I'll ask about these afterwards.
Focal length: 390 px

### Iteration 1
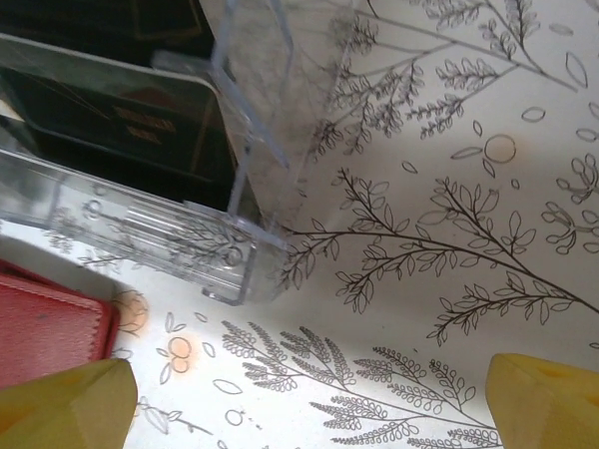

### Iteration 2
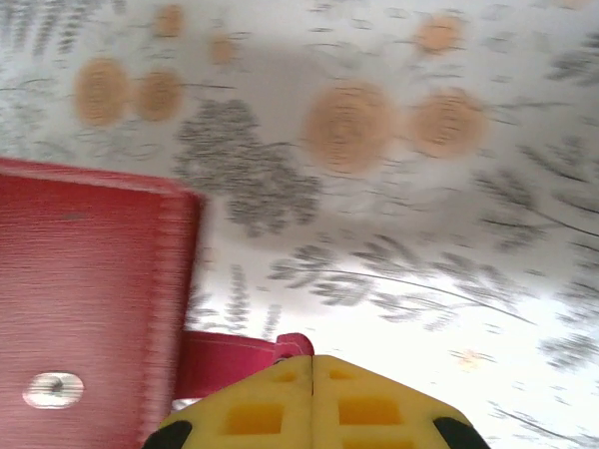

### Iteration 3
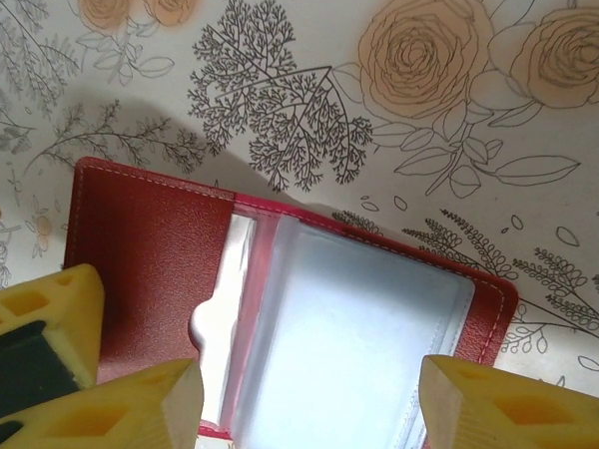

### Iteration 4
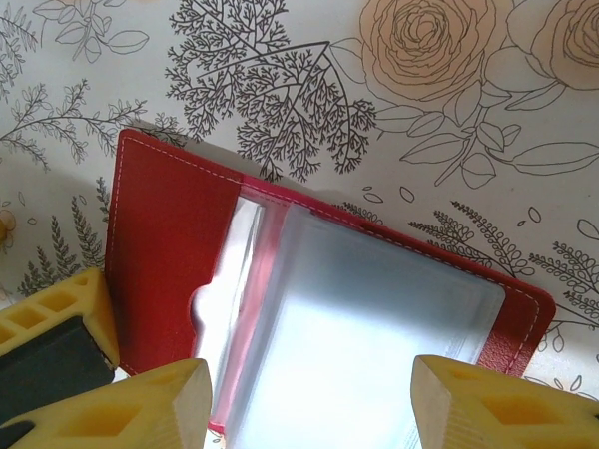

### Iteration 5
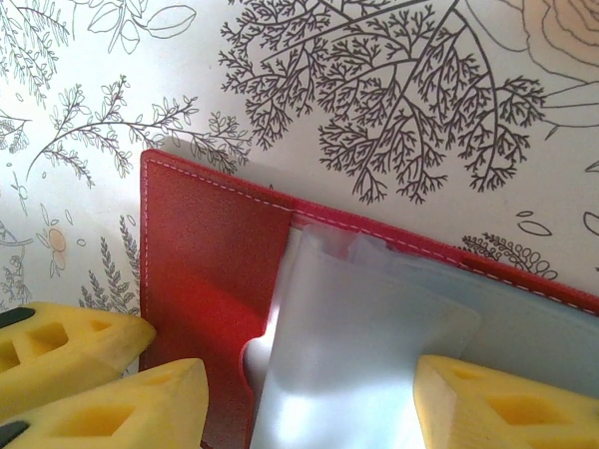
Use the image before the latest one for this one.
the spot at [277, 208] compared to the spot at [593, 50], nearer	The spot at [593, 50]
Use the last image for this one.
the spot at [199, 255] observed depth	4.8 inches
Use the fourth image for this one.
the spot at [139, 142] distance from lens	5.7 inches
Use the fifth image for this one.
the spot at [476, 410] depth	2.5 inches
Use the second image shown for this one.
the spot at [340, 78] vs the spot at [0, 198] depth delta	3.5 inches
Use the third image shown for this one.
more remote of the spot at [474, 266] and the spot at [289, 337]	The spot at [289, 337]
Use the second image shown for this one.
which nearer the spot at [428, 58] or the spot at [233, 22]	The spot at [428, 58]
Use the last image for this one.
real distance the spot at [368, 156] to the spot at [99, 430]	3.1 inches
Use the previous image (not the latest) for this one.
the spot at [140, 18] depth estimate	5.7 inches
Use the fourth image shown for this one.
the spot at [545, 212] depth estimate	4.1 inches
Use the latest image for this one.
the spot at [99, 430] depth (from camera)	2.9 inches
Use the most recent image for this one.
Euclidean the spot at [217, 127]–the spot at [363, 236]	2.2 inches
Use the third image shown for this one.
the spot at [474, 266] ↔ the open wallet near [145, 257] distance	4.6 inches
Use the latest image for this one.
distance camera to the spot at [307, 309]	3.9 inches
